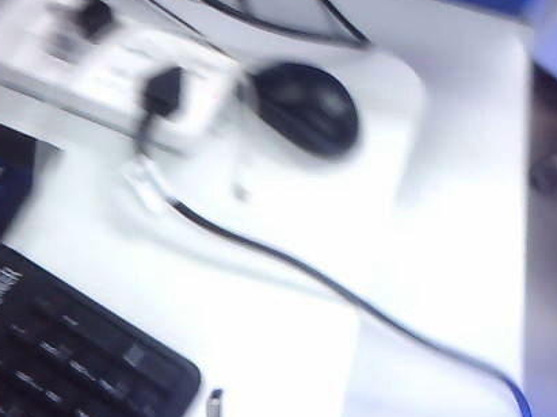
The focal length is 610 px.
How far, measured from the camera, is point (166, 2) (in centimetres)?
57.2

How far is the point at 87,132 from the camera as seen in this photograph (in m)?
0.459

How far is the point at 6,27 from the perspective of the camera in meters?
0.486

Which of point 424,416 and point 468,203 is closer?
point 424,416

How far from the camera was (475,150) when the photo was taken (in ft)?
1.879

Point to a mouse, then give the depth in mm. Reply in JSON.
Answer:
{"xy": [300, 107], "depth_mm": 474}

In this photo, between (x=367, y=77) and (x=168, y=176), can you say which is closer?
(x=168, y=176)

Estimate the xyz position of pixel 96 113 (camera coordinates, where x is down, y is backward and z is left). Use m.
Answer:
(-0.071, -0.461, 0.136)

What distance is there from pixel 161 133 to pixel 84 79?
0.076 m

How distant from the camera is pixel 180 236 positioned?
1.375ft

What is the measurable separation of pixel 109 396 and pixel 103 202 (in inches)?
5.64

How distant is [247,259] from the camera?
1.364ft

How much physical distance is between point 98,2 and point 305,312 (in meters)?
0.299

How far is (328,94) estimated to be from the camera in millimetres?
479

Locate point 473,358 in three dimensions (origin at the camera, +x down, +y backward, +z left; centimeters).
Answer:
(11.0, -45.0, -14.3)

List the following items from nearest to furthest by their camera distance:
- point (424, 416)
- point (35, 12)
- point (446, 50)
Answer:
point (424, 416) < point (35, 12) < point (446, 50)

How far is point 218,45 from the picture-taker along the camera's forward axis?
1.758 feet

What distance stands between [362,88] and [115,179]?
0.731ft
